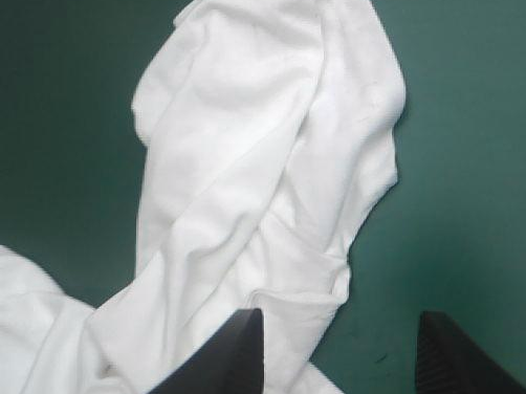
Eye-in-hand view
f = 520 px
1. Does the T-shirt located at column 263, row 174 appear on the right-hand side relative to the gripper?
No
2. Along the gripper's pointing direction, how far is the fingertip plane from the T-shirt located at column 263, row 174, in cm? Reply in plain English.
The T-shirt located at column 263, row 174 lies ahead of the gripper tips, along the gripper axis, by 20.1 cm.
